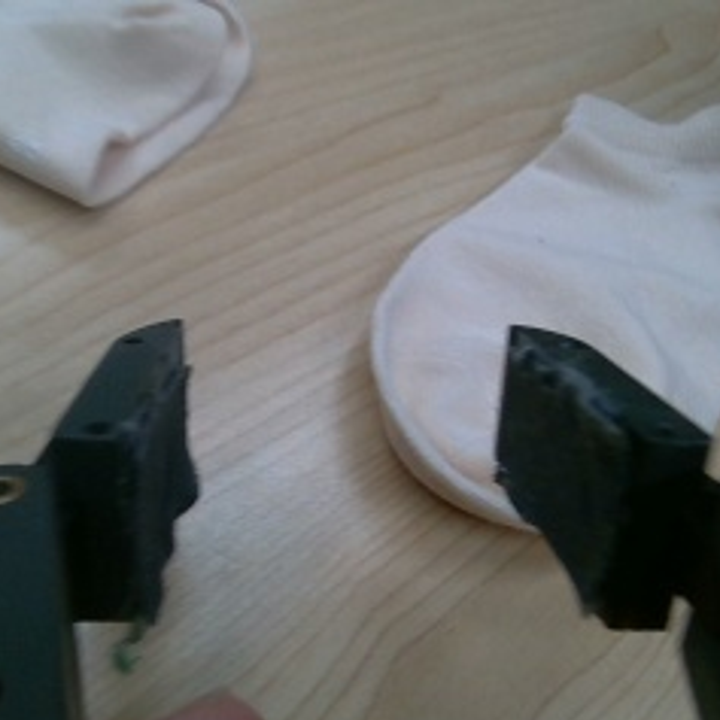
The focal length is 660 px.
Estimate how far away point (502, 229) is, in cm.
17.9
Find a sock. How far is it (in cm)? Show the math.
Pixel: (651, 247)
Edge pixels: (497, 192), (715, 421)
Apparent size = sqrt((715 - 497)^2 + (421 - 192)^2) = 316 px
Real size: about 8.3 cm
Distance = focal length * real size / apparent size = 660 * 8.3 / 316 = 17.3 cm
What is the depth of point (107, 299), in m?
0.145
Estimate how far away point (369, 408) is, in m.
0.142
